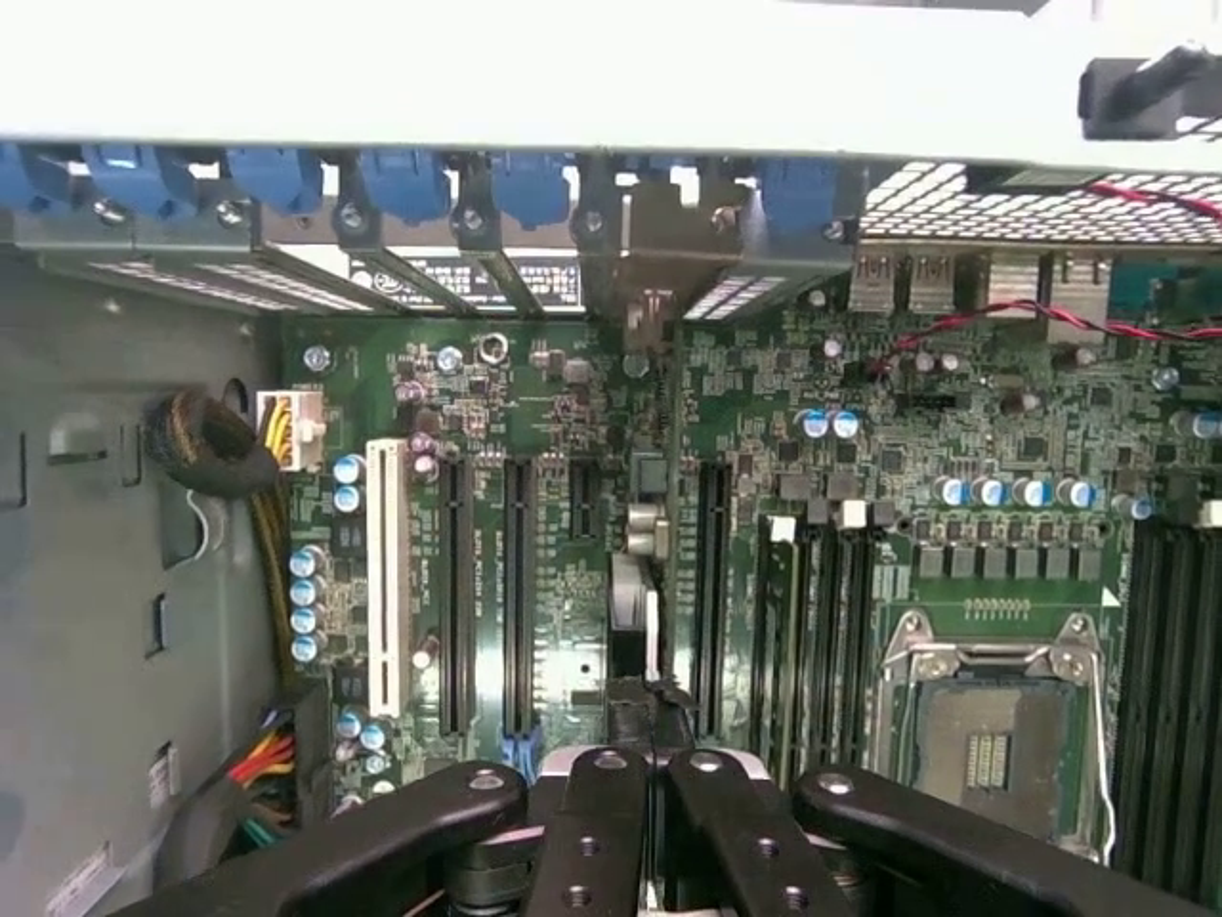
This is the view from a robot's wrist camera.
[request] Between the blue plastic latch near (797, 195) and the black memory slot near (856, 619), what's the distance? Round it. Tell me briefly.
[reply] It comes to 0.17 meters.
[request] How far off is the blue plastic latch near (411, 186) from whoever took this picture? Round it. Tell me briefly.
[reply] The blue plastic latch near (411, 186) sits about 0.11 meters away.
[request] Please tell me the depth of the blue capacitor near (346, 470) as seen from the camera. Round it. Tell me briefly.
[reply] It's about 0.23 meters away.
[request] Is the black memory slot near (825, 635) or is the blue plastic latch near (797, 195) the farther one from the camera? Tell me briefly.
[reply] The black memory slot.
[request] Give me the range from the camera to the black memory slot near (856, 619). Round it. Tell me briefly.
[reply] I'd estimate 0.24 meters.
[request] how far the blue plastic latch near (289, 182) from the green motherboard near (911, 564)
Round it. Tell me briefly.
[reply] Just about 0.21 meters.
